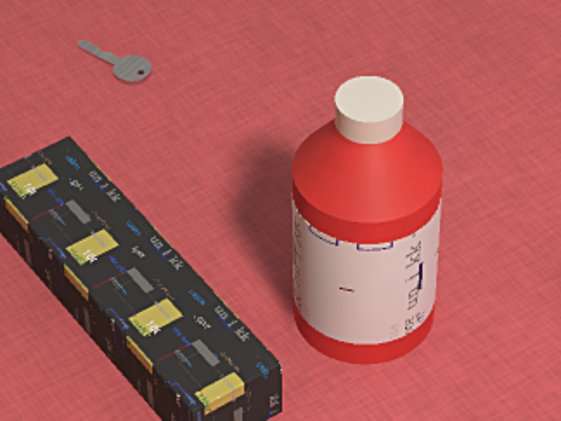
Input: Along the viewing direction, how far away is pixel (115, 272) (meters)? Answer in a sentence.
Output: The distance from the camera to pixel (115, 272) is 1.01 m.
Input: How distant is the box at (135, 297) from the key at (122, 66) (meters)? Answer in a sentence.
Output: The distance of the key at (122, 66) from the box at (135, 297) is about 0.20 m.
Input: Which sits further from the lens, pixel (241, 399) or pixel (276, 141)? Answer in a sentence.
Output: Of pixel (276, 141) and pixel (241, 399), the camera is farther from pixel (276, 141).
Input: If I drew a straight line from pixel (30, 40) to pixel (111, 298), how long would it be (meters)? Answer in a sentence.
Output: The segment joining pixel (30, 40) and pixel (111, 298) has a length of 0.23 m.
Input: Is the box at (135, 297) more distant from the camera than 1.3 m? Yes or no?
Output: No
Input: Pixel (115, 272) from pixel (241, 399), distance (meters)? Answer in a sentence.
Output: The distance from pixel (115, 272) to pixel (241, 399) is 0.09 m.
Input: the depth at the key at (122, 66) (meters)? Answer in a sentence.
Output: The z-distance from the camera to the key at (122, 66) is 1.16 m.
